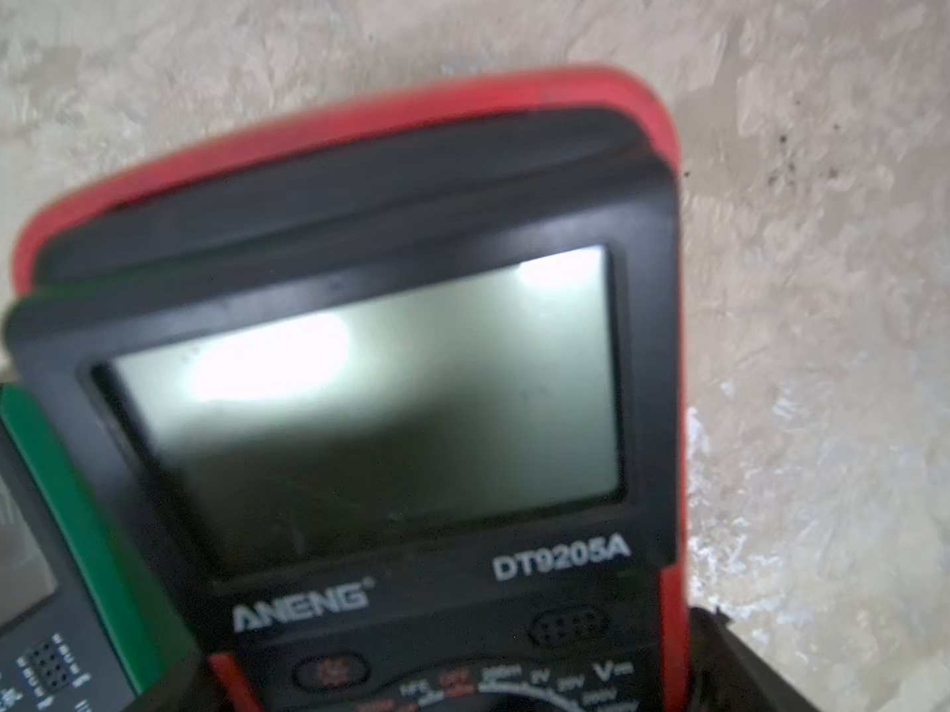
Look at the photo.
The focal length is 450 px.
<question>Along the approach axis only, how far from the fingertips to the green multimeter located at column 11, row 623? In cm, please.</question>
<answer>1.3 centimetres</answer>
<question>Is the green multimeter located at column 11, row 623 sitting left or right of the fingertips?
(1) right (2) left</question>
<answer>(2) left</answer>
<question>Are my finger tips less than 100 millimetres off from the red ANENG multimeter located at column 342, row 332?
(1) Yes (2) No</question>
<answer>(1) Yes</answer>
